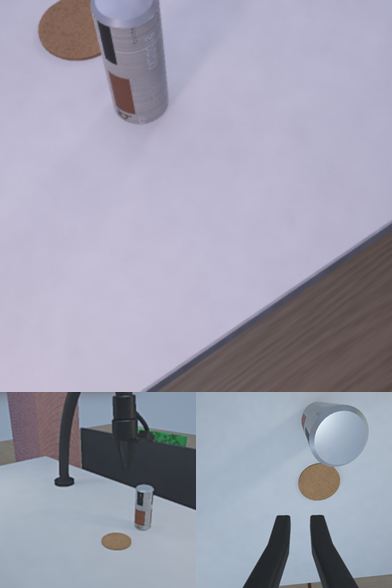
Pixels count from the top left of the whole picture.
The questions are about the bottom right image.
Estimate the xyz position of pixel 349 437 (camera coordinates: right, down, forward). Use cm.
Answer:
(4.8, -4.5, 12.3)

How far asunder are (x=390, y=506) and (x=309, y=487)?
0.207 m

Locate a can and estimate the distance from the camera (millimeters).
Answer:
[335, 432], 121 millimeters

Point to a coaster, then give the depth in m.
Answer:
(319, 481), 0.294 m

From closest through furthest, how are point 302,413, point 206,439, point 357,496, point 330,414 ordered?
point 330,414 → point 302,413 → point 206,439 → point 357,496

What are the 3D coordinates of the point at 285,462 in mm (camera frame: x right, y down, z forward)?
(-14, -52, 276)

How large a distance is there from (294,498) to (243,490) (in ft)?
0.355

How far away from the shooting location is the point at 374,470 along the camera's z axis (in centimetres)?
28.6

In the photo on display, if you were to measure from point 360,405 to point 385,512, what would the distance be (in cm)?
25.5

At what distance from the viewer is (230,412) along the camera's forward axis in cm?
23.2

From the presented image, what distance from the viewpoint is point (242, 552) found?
416 millimetres

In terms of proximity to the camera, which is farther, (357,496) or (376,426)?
(357,496)

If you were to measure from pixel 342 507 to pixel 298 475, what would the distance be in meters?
0.134

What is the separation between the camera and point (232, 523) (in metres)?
0.356

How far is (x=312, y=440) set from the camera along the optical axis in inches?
4.96

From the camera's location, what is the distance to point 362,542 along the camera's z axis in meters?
0.407

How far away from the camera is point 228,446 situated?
0.853ft

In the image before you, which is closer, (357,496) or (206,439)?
(206,439)

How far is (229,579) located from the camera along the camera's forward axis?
48.7 centimetres
